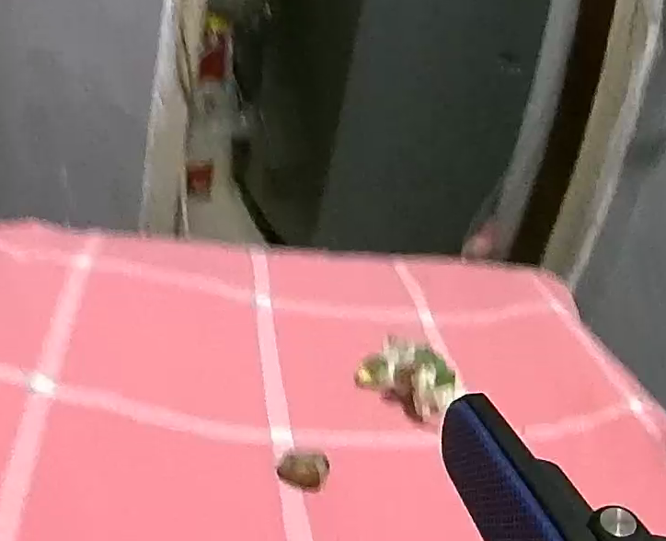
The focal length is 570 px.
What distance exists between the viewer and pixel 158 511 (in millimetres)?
186

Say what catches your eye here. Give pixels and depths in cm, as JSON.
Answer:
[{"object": "small brown scrap", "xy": [304, 469], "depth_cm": 22.0}, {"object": "pink checked tablecloth", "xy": [160, 538], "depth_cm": 17.6}]

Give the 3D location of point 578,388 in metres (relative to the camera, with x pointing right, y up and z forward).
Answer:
(0.150, -0.070, 0.312)

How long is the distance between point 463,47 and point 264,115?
58.9 cm

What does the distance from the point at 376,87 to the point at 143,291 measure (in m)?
0.880

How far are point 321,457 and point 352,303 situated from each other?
139 millimetres

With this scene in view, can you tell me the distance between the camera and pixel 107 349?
9.67 inches

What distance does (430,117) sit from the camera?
1.153 m

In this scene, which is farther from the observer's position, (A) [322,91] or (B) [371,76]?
(A) [322,91]

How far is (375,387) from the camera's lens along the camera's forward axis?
0.290 m

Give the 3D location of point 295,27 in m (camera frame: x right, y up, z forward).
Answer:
(-0.069, 0.570, 1.245)

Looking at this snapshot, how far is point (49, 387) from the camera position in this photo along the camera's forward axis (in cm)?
21.1

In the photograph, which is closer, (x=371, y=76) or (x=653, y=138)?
(x=653, y=138)

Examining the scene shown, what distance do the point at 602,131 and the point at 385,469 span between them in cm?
84.6

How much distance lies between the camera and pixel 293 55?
1.260 meters

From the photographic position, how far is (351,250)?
126.7 centimetres

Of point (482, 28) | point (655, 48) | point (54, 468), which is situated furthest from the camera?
point (482, 28)

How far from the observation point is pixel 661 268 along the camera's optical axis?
2.950 ft
